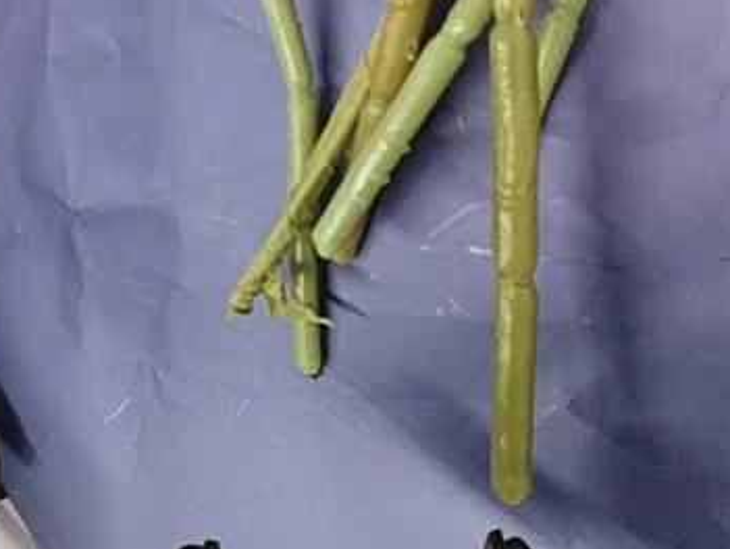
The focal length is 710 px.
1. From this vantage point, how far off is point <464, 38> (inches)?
3.6
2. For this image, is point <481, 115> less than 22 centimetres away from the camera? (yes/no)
yes
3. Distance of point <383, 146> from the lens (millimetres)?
101
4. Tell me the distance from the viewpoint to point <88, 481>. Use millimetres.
180
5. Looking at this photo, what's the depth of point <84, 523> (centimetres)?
18.8
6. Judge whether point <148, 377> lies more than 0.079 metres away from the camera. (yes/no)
yes
